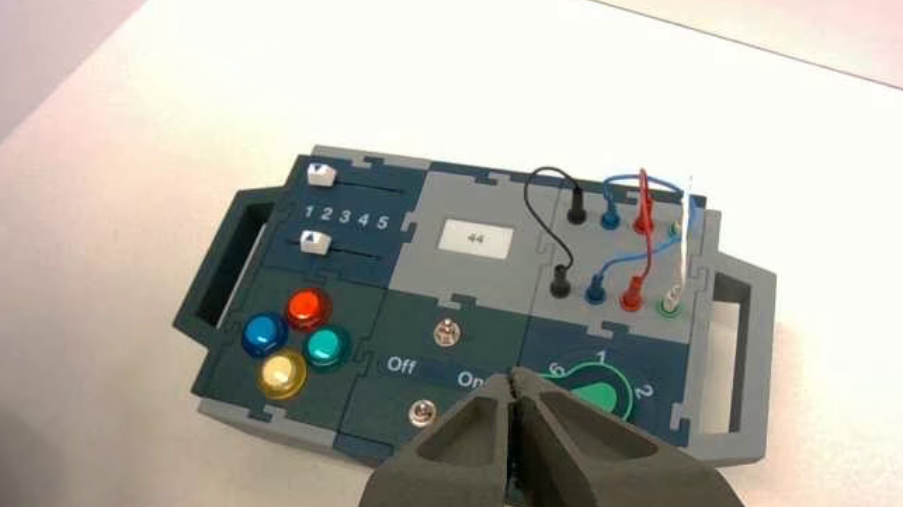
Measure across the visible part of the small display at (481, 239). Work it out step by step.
Real size ≈ 4.8 cm
Edges: (442, 233), (510, 244)
Size in the image = √((510 − 442)² + (244 − 233)²) = 69 px
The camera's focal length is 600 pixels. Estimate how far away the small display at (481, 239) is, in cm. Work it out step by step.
Depth = focal length × real size / size in the image = 600 × 4.8 / 69 = 41.7 cm
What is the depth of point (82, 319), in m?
0.54
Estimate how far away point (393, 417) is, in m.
0.37
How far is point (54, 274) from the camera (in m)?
0.56
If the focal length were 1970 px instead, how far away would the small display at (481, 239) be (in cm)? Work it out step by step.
Depth = focal length × real size / size in the image = 1970 × 4.8 / 69 = 137.0 cm
